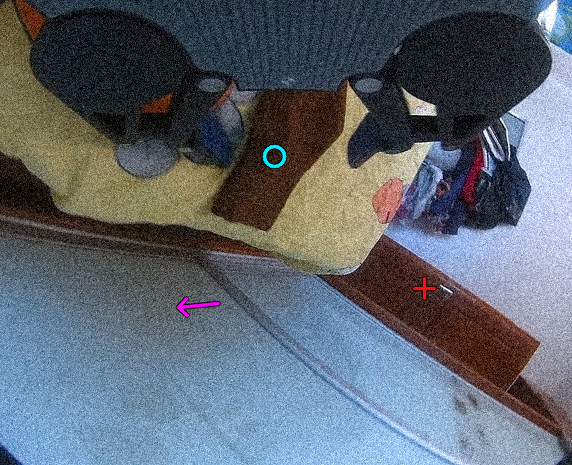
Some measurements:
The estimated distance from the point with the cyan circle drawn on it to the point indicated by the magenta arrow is 0.4 metres.
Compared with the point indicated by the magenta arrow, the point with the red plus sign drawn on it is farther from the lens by 1.6 metres.
